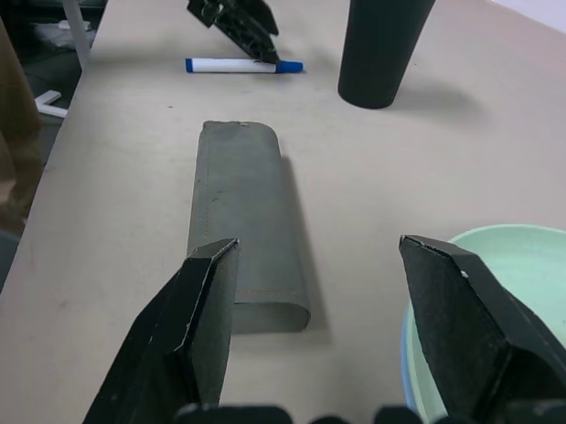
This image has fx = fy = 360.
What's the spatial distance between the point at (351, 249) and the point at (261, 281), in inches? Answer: 2.9 in.
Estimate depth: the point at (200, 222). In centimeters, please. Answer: 19.3 cm.
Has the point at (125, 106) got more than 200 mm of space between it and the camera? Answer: Yes.
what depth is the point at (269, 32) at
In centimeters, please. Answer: 36.2 cm.
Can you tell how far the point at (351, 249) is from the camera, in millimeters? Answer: 219 mm.
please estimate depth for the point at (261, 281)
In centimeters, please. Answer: 16.9 cm.
